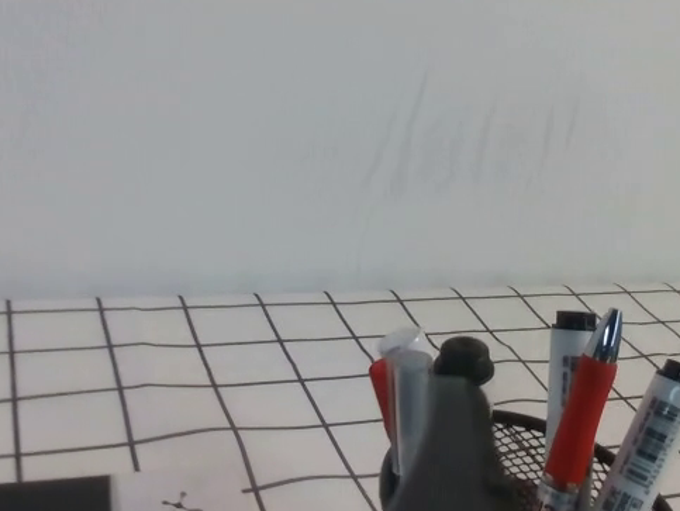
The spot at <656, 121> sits 24.4 in from the camera.
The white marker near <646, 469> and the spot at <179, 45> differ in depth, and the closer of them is the white marker near <646, 469>.
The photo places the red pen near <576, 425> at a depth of 10.4 in.
